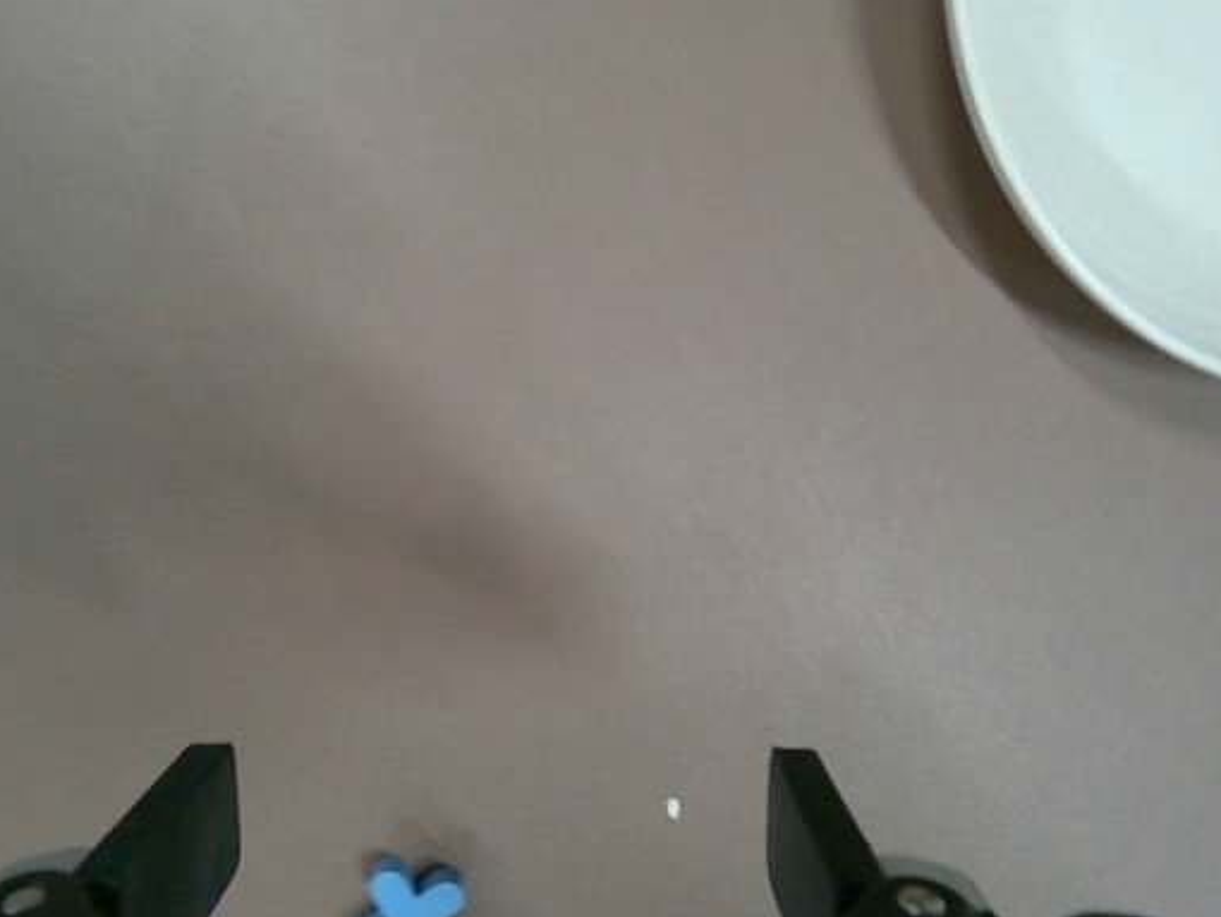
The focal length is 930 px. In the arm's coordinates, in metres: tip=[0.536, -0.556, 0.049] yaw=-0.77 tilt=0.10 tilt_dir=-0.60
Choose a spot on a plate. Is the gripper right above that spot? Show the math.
Plate: at (1136, 8)
Where the gripper would land: (493, 698)
Error right in the image ≈ 0.156 m
Error up in the image ≈ 0.160 m
Image right, in the arm's axes = (cos(yaw), sin(yaw)) = (cos(-0.77), sin(-0.77)) = (0.718, -0.696)
Image up, in the arm's axes = (-sin(yaw), cos(yaw)) = (0.696, 0.718)
Move = error right × image right + error up × image up = 0.156 × (0.718, -0.696) + 0.160 × (0.696, 0.718) = (0.223, 0.006) m
Target = tip + move = (0.536, -0.556) + (0.223, 0.006) = (0.759, -0.550) m
Length of the move = √(0.223² + 0.006²) = 0.223 m
Lined up (within 0.02 m)? 0.223 ≥ 0.02, so no
